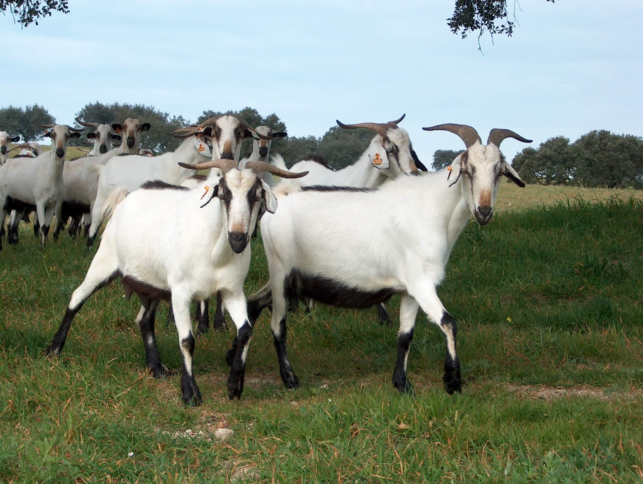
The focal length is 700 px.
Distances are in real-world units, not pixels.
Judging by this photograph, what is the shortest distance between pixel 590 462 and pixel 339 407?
182 centimetres

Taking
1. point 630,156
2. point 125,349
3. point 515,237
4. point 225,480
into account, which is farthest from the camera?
point 630,156

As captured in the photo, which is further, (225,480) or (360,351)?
(360,351)

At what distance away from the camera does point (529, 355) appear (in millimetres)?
7094

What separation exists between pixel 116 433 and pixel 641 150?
4482cm

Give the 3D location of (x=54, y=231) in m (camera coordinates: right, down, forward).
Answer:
(-5.53, -0.21, 14.58)

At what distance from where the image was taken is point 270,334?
7.91m

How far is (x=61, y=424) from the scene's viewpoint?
5.17 metres

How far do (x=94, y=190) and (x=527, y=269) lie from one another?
9.26 metres

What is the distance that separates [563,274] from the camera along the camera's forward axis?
30.8 ft

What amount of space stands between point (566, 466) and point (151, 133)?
153ft

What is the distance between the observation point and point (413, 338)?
25.1ft

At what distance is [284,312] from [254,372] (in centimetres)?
77

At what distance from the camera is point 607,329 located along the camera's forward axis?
762 centimetres

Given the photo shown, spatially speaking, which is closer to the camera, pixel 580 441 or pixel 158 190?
pixel 580 441

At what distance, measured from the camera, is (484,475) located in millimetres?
4172

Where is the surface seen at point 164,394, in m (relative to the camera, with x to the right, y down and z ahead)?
(-1.39, 1.36, 6.25)

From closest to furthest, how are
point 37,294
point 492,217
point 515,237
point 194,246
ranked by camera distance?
point 194,246
point 37,294
point 515,237
point 492,217

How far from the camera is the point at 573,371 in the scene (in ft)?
21.7

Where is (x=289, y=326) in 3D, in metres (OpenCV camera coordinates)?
(-0.37, 0.98, 8.14)

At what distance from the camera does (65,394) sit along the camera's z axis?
583cm

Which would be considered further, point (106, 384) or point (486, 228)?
point (486, 228)

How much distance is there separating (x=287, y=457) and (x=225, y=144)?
5702mm
